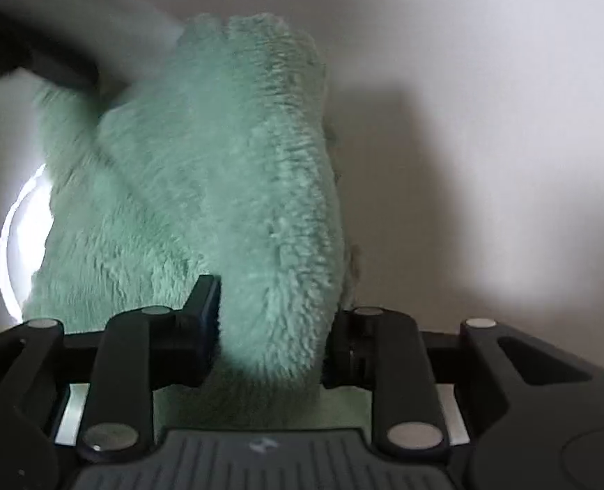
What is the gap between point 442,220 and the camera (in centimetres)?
12.9

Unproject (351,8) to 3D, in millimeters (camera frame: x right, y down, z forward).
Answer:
(14, -63, 128)

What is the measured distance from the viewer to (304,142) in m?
0.107

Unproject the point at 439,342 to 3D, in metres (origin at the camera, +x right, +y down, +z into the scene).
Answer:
(0.026, 0.018, 0.094)

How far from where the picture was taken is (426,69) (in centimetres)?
12.8

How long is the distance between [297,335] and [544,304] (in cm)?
7.3

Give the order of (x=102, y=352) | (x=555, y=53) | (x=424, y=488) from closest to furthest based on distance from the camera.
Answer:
(x=424, y=488)
(x=102, y=352)
(x=555, y=53)

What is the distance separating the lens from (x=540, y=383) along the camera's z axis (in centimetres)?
7.7

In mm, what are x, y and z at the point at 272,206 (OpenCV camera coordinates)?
(-6, -8, 105)

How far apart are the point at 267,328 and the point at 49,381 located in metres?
0.041

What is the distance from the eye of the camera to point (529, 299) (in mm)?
128

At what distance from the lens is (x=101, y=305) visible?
140mm

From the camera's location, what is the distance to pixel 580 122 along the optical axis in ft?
0.415

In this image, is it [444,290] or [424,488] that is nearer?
[424,488]

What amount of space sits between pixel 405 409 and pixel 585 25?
0.405 ft

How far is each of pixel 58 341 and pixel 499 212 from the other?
107mm

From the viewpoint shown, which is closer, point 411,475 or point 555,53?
point 411,475

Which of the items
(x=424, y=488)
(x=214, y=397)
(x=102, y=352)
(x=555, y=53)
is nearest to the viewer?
(x=424, y=488)

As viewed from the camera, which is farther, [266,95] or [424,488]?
[266,95]

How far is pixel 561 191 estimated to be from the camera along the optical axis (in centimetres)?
12.7

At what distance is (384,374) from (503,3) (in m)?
0.109

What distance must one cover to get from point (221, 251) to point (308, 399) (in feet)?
0.119

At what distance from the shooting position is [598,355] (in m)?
0.128
